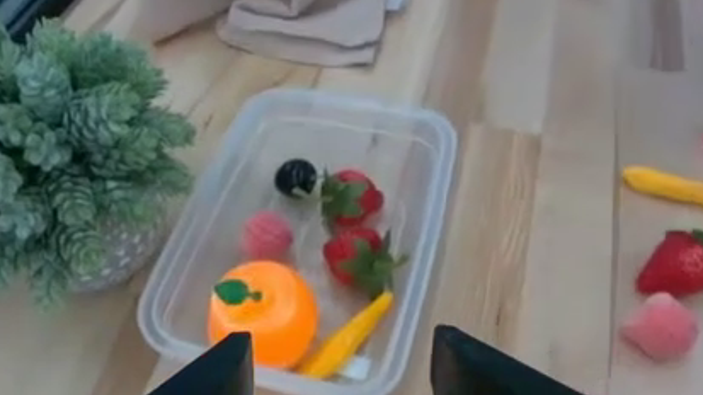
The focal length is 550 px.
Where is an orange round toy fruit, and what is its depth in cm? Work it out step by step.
Position in the image: (261, 297)
Edges: (215, 291), (316, 332)
Span in the image = sqrt((316 - 215)^2 + (332 - 291)^2) = 109 px
True span: about 5.2 cm
Distance from the camera = focal length * true span / span in the image = 550 * 5.2 / 109 = 26.2 cm
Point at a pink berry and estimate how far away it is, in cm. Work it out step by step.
Position in the image: (659, 329)
Edges: (643, 353), (682, 304)
Span in the image = sqrt((682 - 643)^2 + (353 - 304)^2) = 63 px
True span: about 2.9 cm
Distance from the camera = focal length * true span / span in the image = 550 * 2.9 / 63 = 25.3 cm
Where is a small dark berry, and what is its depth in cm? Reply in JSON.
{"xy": [295, 176], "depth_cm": 32.6}
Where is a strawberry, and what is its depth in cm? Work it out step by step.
Position in the image: (697, 259)
Edges: (680, 232), (695, 292)
Span in the image = sqrt((695 - 680)^2 + (292 - 232)^2) = 62 px
True span: about 3.0 cm
Distance from the camera = focal length * true span / span in the image = 550 * 3.0 / 62 = 26.6 cm
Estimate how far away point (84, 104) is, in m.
0.23
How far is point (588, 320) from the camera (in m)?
0.28
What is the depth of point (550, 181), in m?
0.33
